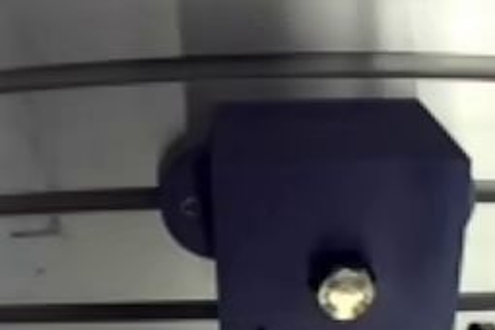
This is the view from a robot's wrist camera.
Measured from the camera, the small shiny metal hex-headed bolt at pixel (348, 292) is 212 mm away.
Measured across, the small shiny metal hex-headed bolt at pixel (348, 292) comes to 17 mm.
